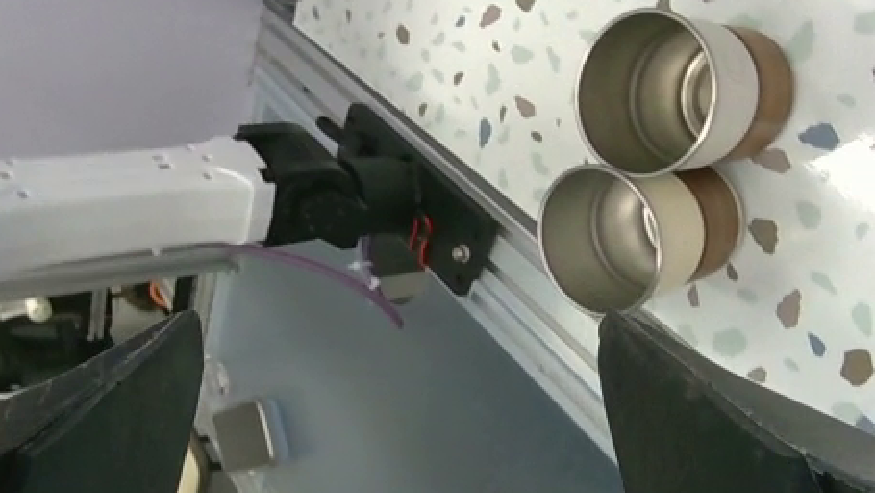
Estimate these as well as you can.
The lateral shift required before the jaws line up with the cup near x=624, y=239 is 126 mm to the right.
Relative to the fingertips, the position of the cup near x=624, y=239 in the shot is higher.
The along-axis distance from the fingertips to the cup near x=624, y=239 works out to 193 mm.
